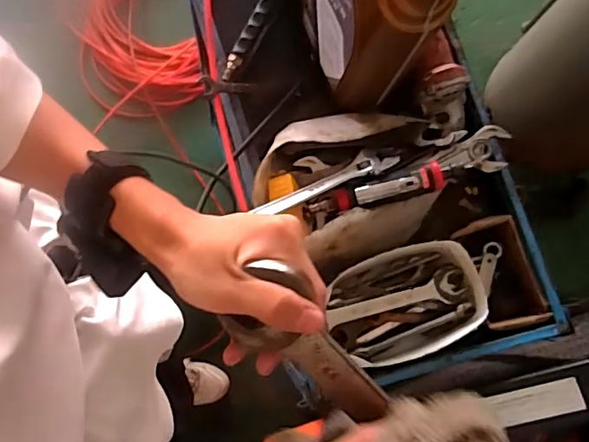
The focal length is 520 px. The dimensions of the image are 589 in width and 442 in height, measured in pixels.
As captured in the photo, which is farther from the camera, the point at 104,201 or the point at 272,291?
the point at 104,201

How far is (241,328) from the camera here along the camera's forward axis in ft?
0.981

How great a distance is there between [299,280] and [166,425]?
328mm

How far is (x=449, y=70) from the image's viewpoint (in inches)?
28.81

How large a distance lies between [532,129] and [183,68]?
3.065 ft

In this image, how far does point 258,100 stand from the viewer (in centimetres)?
84.1

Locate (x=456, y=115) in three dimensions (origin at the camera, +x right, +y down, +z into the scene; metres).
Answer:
(0.224, -0.149, 0.763)

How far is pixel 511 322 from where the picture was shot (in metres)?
0.730

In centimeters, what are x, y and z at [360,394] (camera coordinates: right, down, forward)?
(3.6, 10.0, 30.6)

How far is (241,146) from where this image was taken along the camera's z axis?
746 mm

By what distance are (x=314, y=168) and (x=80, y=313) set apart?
1.393 ft

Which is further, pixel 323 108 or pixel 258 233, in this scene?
pixel 323 108

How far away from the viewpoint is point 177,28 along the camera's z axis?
160.7 cm

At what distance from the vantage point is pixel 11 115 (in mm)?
315

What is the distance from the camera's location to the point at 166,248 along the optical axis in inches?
12.06

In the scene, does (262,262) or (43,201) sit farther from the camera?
(43,201)

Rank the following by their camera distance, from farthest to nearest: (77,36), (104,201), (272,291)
(77,36)
(104,201)
(272,291)

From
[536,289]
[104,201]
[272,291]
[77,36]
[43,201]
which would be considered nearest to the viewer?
[272,291]

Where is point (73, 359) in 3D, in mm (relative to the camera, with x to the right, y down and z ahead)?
(-175, 109, 393)

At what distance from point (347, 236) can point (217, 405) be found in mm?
851

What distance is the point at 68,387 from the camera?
38.1 centimetres

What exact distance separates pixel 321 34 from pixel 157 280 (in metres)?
0.411

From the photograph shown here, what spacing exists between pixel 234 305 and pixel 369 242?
0.480 metres
